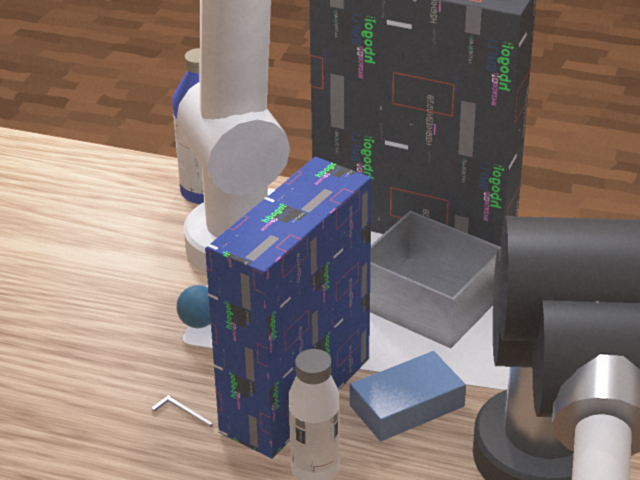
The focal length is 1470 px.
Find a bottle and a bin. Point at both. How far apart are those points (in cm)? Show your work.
Bottle: at (314, 418), depth ≈ 124.3 cm
Bin: at (436, 268), depth ≈ 152.6 cm
Gap in the image plane ≈ 17.5 cm
Depth gap = 152.6 - 124.3 = 28.3 cm
Distance = √(gap in the image plane² + depth gap²) = √(17.5² + 28.3²) = 33.3 cm
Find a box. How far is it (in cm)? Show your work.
Pixel: (407, 395)
Opposite edges: (358, 415), (456, 374)
Apparent span = √((456 - 358)² + (415 - 374)²) = 106 px
Actual span ≈ 9.8 cm
Distance from the camera = focal length · actual span / apparent span = 1470 · 9.8 / 106 = 135.9 cm
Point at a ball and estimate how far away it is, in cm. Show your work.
Pixel: (194, 306)
Opposite edges: (191, 286), (194, 327)
Apparent span = √((194 - 191)² + (327 - 286)²) = 41 px
Actual span ≈ 4.0 cm
Distance from the camera = focal length · actual span / apparent span = 1470 · 4.0 / 41 = 143.4 cm
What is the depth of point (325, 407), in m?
1.240
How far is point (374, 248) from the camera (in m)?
1.467
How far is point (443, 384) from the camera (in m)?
1.348
